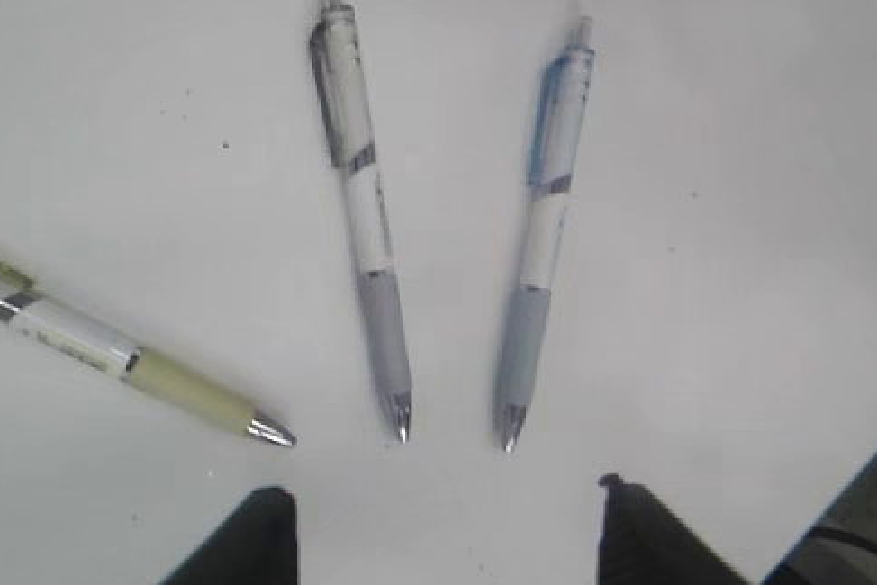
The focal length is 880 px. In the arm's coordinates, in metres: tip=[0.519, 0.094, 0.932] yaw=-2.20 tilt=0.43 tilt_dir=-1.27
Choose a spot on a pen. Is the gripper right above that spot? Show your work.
Pen: at (335, 58)
Going straight down, the gripper lands at: (306, 399)
Error right in the image ≈ 0.009 m
Error up in the image ≈ 0.109 m
Image right, in the arm's axes = (cos(yaw), sin(yaw)) = (cos(-2.20), sin(-2.20)) = (-0.589, -0.808)
Image up, in the arm's axes = (-sin(yaw), cos(yaw)) = (0.808, -0.589)
Move = error right × image right + error up × image up = 0.009 × (-0.589, -0.808) + 0.109 × (0.808, -0.589) = (0.083, -0.071) m
Goal = tip + move = (0.519, 0.094) + (0.083, -0.071) = (0.602, 0.023) m
Length of the move = √(0.083² + (-0.071)²) = 0.109 m
Lined up (within 0.02 m)? 0.109 ≥ 0.02, so no
